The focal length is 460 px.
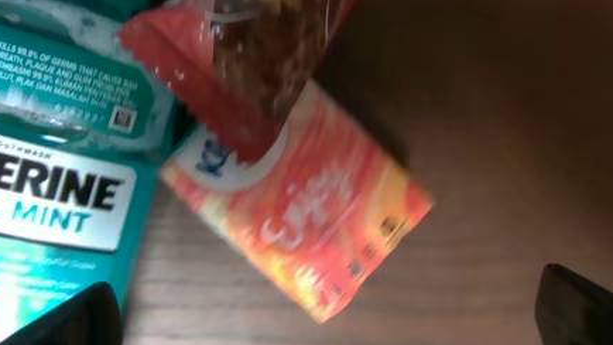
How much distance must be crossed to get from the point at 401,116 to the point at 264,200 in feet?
0.224

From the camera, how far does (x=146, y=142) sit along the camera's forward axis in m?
0.129

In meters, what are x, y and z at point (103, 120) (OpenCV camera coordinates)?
(-0.054, -0.014, 0.124)

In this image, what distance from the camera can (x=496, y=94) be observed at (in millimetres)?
184

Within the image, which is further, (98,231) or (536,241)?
(536,241)

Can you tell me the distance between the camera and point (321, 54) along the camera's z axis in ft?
0.440

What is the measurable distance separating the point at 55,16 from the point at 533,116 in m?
0.176

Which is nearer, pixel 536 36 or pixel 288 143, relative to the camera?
pixel 288 143

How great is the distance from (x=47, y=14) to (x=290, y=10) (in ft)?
0.213

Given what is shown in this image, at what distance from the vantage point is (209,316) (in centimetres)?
16.9

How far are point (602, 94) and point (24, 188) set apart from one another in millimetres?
217

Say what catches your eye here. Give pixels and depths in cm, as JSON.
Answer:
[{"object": "orange packet", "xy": [307, 215], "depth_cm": 14.4}, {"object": "mouthwash bottle", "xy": [23, 180], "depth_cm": 12.1}, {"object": "red wrapper", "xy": [249, 38], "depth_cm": 12.6}]

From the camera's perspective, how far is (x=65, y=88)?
0.393ft

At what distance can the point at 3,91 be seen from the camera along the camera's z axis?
11.7 cm

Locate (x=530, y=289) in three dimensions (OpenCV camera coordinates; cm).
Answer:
(9.4, 4.9, 19.2)

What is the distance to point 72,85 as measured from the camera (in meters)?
0.120

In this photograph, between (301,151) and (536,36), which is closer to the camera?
(301,151)

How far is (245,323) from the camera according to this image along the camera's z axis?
172mm
